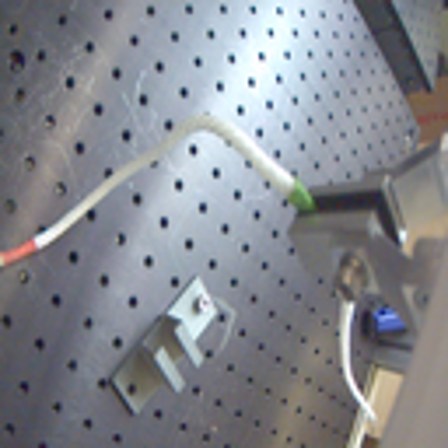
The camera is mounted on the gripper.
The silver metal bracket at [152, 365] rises 29 mm from the work surface.
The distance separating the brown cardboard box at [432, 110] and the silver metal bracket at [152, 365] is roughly 1164 mm.
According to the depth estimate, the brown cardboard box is 1079 mm from the camera.
